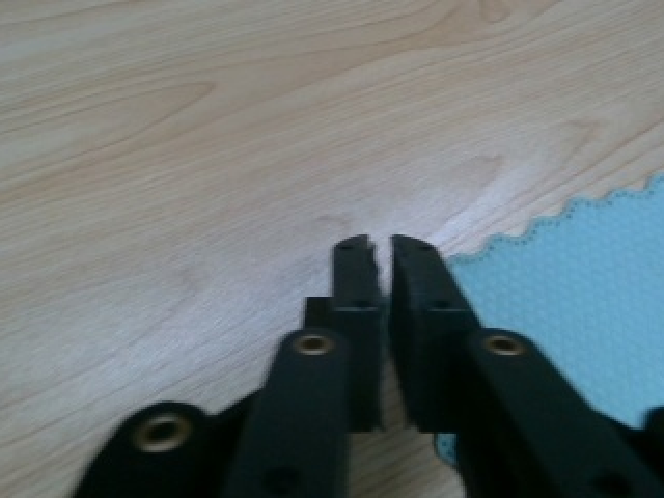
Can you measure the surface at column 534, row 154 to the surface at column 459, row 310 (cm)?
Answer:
8.3 cm
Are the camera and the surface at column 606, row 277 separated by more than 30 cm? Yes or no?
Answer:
No
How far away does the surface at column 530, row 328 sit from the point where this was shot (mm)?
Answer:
111 mm
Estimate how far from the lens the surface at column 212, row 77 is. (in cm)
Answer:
14.6 cm
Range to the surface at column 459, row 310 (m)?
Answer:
0.073 m
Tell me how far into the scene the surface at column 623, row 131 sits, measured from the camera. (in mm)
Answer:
140 mm
